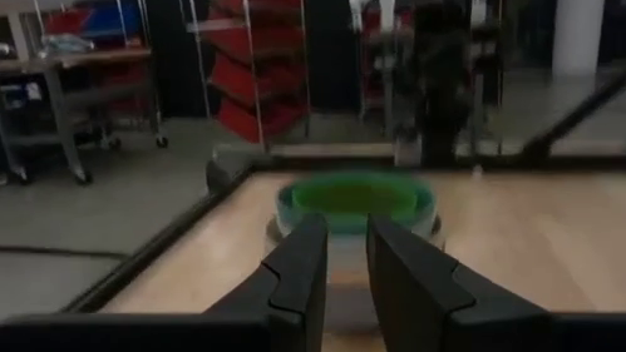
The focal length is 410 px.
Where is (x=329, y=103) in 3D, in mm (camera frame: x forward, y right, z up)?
(4490, 180, 810)

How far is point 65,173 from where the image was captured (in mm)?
3570

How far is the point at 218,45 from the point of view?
10.470ft

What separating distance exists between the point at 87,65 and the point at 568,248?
4.197 metres

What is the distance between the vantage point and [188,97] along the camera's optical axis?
14.771 feet

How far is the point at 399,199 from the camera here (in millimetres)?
374

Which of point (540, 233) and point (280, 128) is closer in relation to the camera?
point (540, 233)

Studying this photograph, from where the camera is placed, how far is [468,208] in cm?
58.6

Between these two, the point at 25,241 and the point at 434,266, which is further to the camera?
the point at 25,241

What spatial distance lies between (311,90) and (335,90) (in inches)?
10.38

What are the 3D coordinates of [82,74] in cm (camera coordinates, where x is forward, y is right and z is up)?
(373.5, -215.3, 94.9)

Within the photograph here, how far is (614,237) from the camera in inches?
18.87

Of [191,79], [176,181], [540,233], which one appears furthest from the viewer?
[191,79]

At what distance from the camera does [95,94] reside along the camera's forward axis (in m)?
3.666

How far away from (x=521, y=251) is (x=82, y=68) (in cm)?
417.8

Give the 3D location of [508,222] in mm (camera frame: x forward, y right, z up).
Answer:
(538, 260, -61)

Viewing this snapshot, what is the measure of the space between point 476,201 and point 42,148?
3.961 metres

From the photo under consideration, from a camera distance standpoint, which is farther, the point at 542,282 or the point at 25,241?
the point at 25,241

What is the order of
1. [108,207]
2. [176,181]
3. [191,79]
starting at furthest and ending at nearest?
1. [191,79]
2. [176,181]
3. [108,207]

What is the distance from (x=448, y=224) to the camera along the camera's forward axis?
0.544 metres

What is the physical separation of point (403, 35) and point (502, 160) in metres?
0.311

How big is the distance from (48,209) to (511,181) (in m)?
3.019

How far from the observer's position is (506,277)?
16.49 inches
